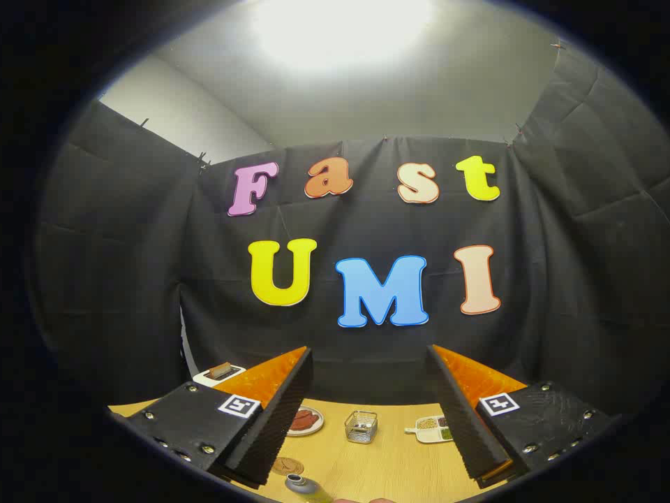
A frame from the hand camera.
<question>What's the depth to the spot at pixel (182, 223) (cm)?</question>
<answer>113.6 cm</answer>
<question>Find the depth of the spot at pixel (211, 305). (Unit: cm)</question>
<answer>97.7 cm</answer>
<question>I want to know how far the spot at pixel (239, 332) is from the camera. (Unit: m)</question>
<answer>0.903 m</answer>
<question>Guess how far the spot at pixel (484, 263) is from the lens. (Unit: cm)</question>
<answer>70.8 cm</answer>
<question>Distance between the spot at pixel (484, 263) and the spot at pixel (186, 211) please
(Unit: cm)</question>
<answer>156.6 cm</answer>
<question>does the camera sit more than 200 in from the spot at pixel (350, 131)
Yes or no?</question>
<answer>no</answer>
